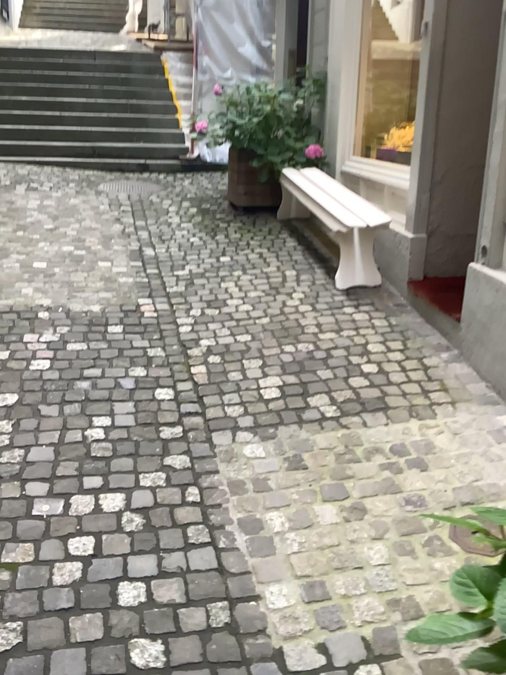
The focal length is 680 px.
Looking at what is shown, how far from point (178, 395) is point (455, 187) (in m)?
2.07

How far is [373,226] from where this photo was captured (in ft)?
14.3

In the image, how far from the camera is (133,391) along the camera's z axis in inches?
122

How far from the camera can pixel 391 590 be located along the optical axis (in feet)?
6.70

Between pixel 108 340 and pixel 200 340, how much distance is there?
19.1 inches

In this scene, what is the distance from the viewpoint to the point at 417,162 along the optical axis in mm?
3995

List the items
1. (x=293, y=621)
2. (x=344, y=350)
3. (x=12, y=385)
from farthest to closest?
(x=344, y=350)
(x=12, y=385)
(x=293, y=621)

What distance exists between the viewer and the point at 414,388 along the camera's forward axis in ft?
10.2

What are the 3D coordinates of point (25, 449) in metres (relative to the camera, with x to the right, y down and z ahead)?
(-0.87, 0.43, 2.59)

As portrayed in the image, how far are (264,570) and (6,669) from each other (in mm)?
779

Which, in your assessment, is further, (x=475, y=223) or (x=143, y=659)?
(x=475, y=223)

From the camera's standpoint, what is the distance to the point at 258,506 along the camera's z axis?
240 centimetres

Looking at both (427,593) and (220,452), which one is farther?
(220,452)

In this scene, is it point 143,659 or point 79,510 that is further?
point 79,510

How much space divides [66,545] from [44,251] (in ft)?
10.3

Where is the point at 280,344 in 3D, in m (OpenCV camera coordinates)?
(0.14, 0.03, 3.55)

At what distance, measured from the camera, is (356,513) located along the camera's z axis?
2347 mm

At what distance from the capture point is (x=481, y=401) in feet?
9.85

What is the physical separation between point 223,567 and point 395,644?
0.56m

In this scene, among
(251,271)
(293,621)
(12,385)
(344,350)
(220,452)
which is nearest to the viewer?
(293,621)

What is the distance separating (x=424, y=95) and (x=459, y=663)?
3349mm

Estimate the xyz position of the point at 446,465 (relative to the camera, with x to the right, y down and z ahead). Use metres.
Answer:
(0.73, 0.48, 2.58)

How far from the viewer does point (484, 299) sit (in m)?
3.10
